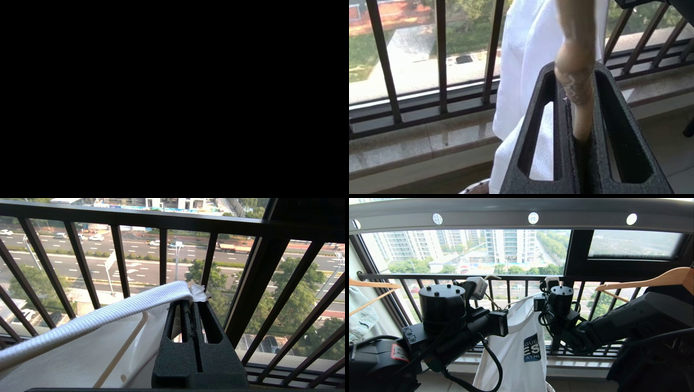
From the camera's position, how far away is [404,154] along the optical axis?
89.0 cm

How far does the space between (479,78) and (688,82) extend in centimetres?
70.9

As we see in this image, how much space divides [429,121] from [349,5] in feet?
1.16

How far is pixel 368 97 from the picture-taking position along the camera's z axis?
0.83 m

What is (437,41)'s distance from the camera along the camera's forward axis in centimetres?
72.6

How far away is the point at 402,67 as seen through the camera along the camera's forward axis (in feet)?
2.58

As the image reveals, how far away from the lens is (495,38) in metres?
0.79

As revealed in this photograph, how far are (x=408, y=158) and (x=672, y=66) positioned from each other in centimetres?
84.2

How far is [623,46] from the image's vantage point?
1109mm

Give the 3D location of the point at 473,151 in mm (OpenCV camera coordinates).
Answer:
(-119, 142, 985)

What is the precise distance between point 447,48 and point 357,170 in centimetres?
34.7

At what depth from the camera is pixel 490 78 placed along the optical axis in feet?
2.91

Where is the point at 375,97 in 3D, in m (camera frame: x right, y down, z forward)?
(-0.319, 0.001, 0.841)

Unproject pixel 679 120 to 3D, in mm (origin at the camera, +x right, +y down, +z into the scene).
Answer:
(606, 91, 1385)

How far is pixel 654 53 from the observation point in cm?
115.8

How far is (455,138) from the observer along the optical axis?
3.049 ft

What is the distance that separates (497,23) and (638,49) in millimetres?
520

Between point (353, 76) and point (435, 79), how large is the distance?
0.17 meters
